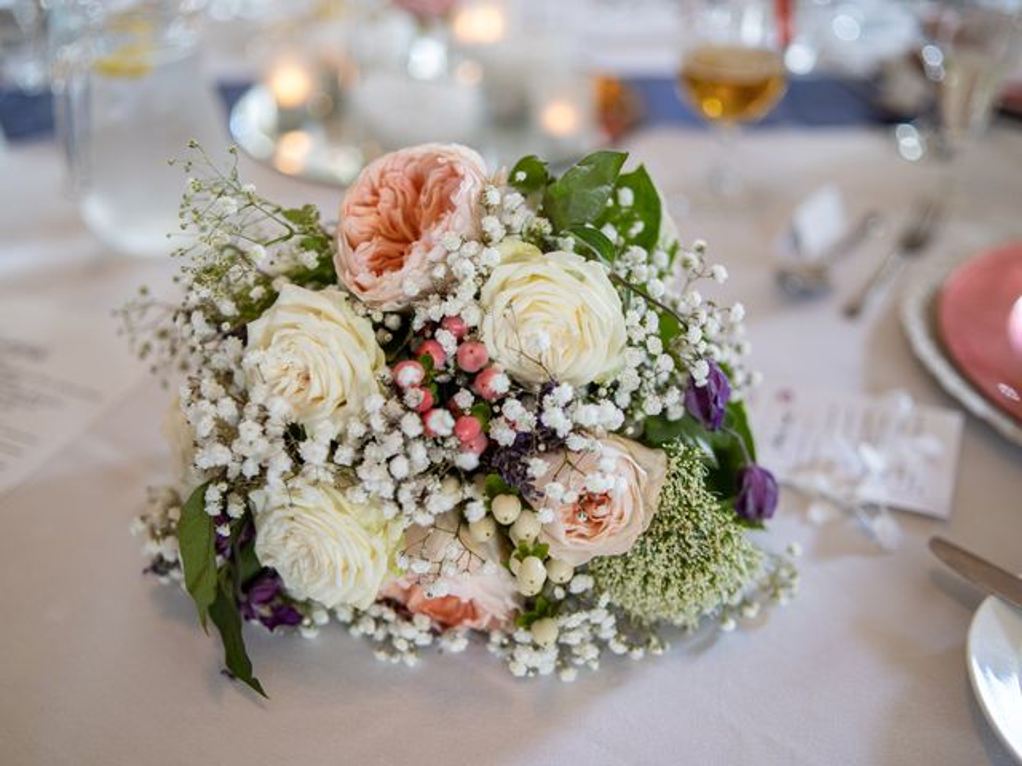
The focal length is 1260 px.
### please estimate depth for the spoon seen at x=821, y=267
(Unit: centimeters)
77.2 cm

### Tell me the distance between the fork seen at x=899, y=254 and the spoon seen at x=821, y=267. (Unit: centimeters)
6.1 cm

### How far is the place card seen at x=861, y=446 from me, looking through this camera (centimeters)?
64.9 cm

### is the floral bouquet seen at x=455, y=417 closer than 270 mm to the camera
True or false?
False

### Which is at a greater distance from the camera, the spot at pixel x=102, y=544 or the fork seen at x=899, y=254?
The fork seen at x=899, y=254

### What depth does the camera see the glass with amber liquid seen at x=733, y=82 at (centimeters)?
80.8 cm

